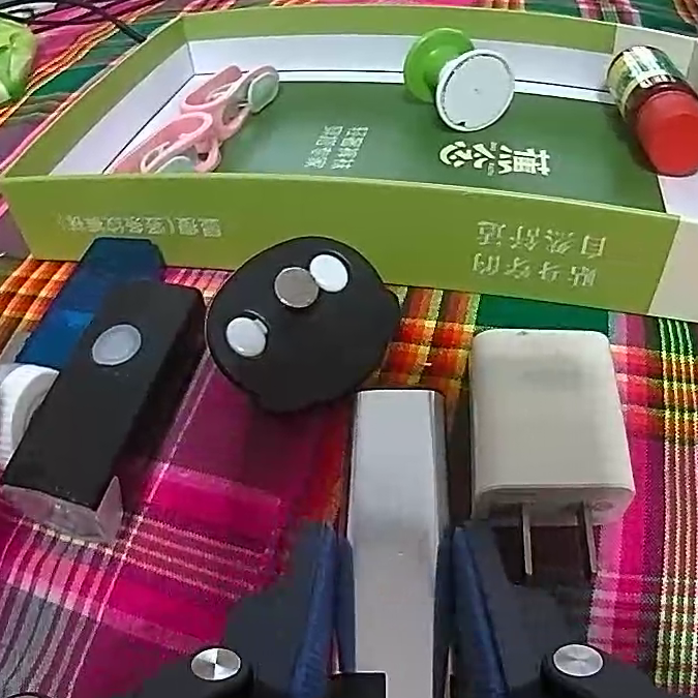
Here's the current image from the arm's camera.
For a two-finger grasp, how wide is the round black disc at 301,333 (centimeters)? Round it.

The round black disc at 301,333: about 5 centimeters.

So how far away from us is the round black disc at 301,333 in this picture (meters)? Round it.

Looks like 0.15 meters.

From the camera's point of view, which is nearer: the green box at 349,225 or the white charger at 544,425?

The white charger is nearer the lens.

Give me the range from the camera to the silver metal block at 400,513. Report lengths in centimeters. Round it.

Approximately 12 centimeters.

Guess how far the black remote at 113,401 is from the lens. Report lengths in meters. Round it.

I'd estimate 0.13 meters.

